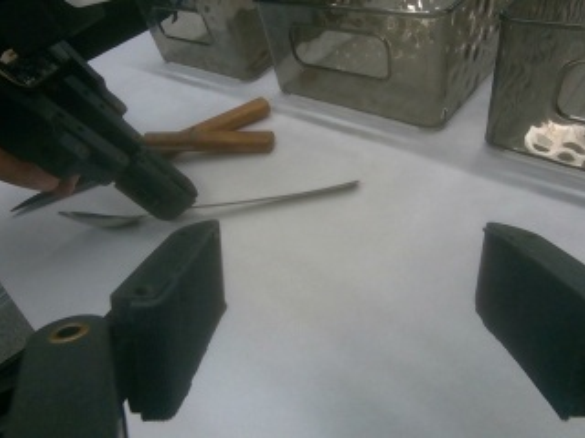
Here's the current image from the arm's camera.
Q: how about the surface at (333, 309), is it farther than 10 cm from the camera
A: yes
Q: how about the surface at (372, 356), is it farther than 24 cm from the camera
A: no
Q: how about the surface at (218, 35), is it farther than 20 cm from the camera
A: yes
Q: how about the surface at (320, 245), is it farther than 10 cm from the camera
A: yes
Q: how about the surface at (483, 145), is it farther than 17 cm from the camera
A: yes
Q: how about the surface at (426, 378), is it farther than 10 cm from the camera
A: yes
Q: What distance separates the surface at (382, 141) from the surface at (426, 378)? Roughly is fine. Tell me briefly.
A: distance from the surface at (382, 141) to the surface at (426, 378) is roughly 16 cm
